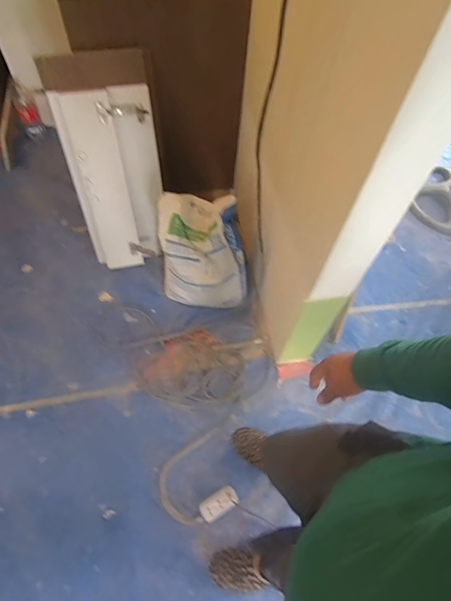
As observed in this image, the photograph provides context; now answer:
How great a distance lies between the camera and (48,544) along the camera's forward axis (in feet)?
3.75

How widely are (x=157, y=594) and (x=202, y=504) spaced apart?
26.1cm

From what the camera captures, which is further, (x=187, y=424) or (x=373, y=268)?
(x=373, y=268)

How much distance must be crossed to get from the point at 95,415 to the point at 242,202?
1.08 metres

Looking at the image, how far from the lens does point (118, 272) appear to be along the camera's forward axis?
1582 millimetres

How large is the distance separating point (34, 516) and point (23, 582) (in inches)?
6.70

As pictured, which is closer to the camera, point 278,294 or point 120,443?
point 120,443

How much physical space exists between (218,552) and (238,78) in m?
1.59

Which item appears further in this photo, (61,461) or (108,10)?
(61,461)

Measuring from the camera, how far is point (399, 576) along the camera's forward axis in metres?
0.23

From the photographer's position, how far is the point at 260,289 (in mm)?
1598

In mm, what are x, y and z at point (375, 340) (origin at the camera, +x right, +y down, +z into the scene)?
(596, 158, 1504)

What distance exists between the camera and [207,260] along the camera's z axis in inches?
51.27

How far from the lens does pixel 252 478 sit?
4.052 ft

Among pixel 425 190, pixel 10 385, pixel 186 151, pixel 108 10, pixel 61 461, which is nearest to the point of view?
pixel 108 10

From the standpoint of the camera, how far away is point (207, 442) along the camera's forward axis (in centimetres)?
127.4

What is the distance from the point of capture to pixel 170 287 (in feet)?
4.87

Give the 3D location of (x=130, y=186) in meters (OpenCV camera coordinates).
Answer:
(-0.360, -0.432, 1.427)

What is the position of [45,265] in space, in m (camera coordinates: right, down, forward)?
(-0.754, -0.148, 1.579)

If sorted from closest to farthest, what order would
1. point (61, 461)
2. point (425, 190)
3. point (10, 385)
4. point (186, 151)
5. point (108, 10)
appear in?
point (108, 10), point (61, 461), point (10, 385), point (186, 151), point (425, 190)

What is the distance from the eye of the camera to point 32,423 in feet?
4.17

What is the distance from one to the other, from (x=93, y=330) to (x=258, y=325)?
25.43 inches

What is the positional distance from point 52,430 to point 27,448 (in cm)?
8.9
